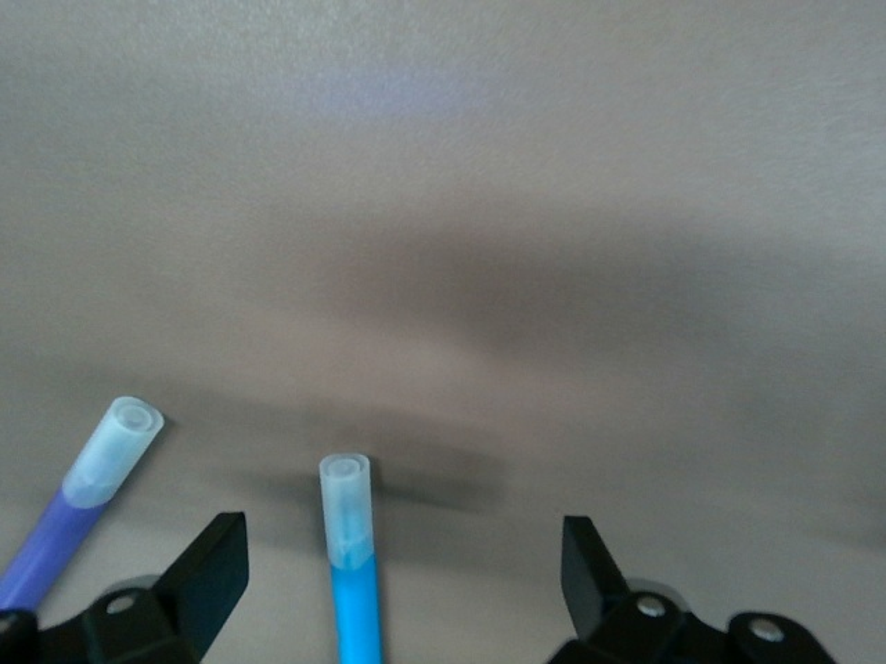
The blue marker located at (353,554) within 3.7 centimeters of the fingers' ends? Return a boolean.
true
